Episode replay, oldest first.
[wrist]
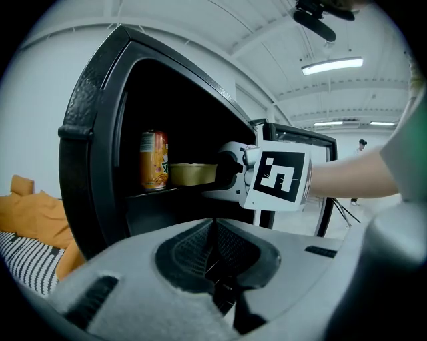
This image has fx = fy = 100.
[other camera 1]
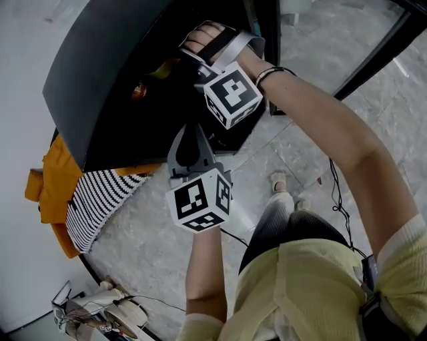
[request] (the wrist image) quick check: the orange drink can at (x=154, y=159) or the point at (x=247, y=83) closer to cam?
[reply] orange drink can at (x=154, y=159)
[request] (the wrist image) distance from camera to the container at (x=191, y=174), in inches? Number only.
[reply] 7.8
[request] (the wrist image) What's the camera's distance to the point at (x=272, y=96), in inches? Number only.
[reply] 80.6
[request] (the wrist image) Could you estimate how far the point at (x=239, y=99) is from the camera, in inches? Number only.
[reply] 67.3
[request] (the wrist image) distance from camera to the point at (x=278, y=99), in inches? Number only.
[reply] 86.5
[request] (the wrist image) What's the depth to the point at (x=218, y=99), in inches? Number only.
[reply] 5.1
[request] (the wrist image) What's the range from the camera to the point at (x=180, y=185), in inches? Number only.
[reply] 8.0
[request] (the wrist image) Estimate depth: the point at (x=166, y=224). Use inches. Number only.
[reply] 14.4
